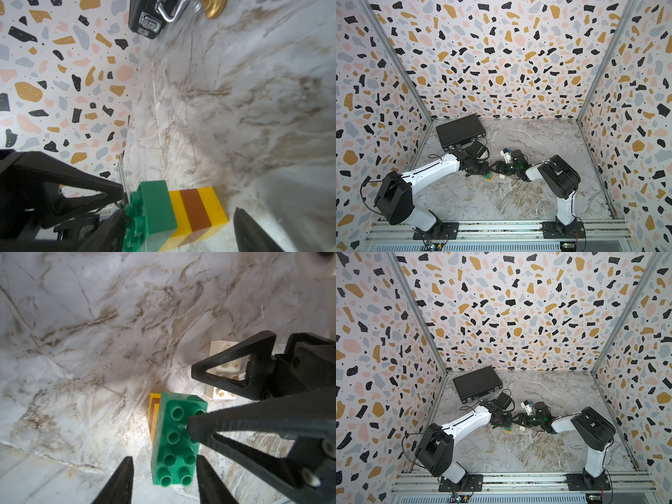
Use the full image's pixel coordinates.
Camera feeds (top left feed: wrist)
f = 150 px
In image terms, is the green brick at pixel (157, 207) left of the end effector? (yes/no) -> Yes
